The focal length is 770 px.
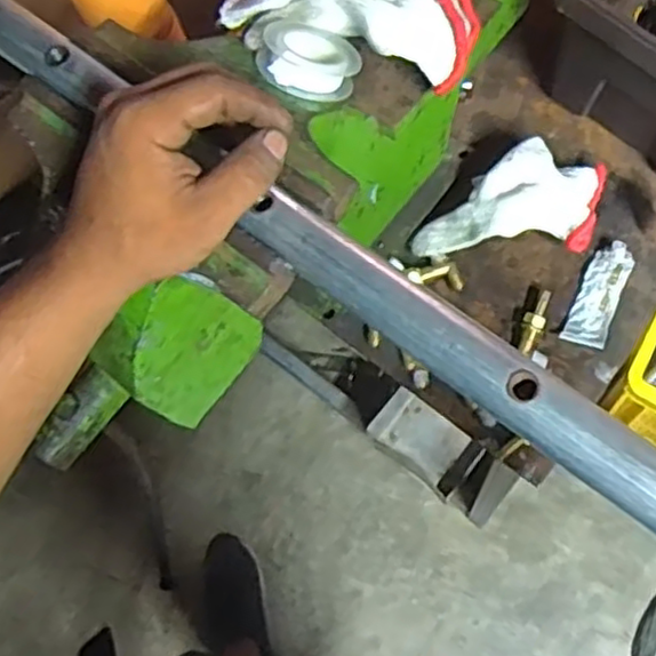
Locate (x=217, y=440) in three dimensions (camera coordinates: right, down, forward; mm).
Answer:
(-178, 179, 1370)

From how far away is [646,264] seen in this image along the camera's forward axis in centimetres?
61.4

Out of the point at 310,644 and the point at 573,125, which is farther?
the point at 310,644

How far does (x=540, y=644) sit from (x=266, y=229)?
1061 millimetres

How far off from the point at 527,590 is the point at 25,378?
1.070 meters

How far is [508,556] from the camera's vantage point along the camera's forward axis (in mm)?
1276

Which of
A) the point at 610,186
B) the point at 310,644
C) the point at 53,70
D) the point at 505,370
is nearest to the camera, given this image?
the point at 505,370

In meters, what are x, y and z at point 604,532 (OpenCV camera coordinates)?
(0.451, 0.323, 1.270)

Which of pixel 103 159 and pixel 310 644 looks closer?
pixel 103 159

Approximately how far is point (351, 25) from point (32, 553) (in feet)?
3.636

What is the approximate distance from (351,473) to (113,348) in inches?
36.10

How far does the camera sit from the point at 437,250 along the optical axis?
62.0cm

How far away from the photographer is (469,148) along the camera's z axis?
0.659 meters

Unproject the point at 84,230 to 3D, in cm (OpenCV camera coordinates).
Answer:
(-11.1, -4.7, 36.9)

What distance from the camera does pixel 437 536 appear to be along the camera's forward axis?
1294mm

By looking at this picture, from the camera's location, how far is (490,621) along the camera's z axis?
125.9 centimetres

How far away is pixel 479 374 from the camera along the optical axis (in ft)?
1.164

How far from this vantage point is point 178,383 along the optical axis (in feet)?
1.679

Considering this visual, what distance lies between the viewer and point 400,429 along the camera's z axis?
1284 mm

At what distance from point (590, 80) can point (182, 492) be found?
3.215ft

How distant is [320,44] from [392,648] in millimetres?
1032

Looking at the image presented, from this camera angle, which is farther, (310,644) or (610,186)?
(310,644)

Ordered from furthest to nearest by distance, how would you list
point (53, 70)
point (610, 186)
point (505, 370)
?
point (610, 186) → point (53, 70) → point (505, 370)
